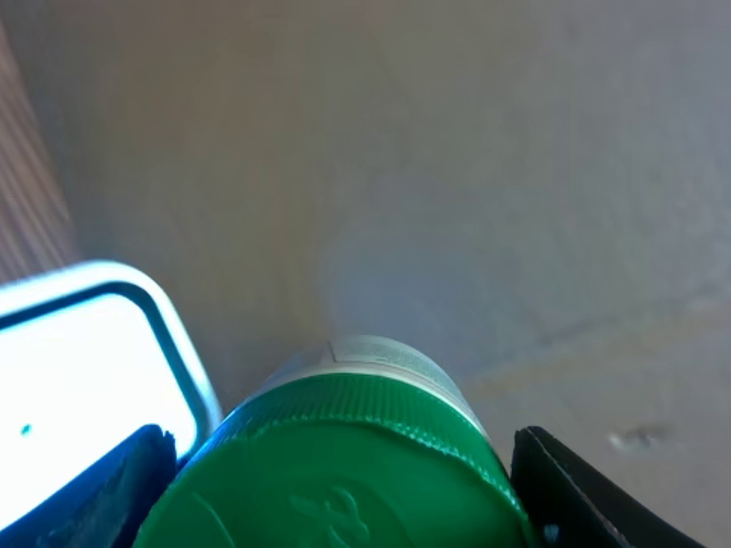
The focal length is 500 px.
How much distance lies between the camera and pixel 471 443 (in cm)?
7.7

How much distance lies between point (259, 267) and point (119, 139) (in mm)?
121

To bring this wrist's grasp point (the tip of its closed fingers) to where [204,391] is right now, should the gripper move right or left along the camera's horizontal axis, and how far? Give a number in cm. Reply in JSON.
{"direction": "left", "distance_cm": 5.7}

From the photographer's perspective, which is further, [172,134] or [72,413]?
[172,134]

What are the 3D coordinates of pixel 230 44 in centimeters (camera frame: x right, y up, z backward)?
(-7.0, 11.8, -25.2)

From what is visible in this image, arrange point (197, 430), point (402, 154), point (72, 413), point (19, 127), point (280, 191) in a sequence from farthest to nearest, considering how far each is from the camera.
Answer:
point (19, 127), point (280, 191), point (402, 154), point (197, 430), point (72, 413)

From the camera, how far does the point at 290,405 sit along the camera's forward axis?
0.074 m

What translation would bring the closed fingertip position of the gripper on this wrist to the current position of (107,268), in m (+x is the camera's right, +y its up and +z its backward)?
(-0.088, 0.036, -0.075)

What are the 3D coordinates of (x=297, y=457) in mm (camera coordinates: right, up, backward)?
(-10, -26, -69)

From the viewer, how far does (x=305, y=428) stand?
69 millimetres

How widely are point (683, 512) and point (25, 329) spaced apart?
0.765 ft

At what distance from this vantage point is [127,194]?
0.915ft

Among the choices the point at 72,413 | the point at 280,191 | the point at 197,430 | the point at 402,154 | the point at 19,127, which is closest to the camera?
the point at 72,413

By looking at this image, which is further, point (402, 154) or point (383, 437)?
point (402, 154)

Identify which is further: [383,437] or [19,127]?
[19,127]

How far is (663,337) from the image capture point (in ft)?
0.599

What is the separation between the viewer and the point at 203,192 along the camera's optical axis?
10.22 inches

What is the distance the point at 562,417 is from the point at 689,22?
0.152 meters

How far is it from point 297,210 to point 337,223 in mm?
22

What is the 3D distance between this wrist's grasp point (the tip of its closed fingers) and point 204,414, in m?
0.101

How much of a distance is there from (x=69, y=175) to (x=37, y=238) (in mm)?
52

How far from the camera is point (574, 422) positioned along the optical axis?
195 mm

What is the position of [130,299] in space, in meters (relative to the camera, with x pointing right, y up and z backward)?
(-0.083, -0.009, -0.171)

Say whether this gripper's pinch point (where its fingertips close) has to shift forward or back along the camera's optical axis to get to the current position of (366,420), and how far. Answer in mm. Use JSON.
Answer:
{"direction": "back", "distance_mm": 27}

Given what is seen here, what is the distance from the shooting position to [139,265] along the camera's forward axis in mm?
277

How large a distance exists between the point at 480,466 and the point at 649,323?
144 millimetres

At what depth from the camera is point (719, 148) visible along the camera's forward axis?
174 millimetres
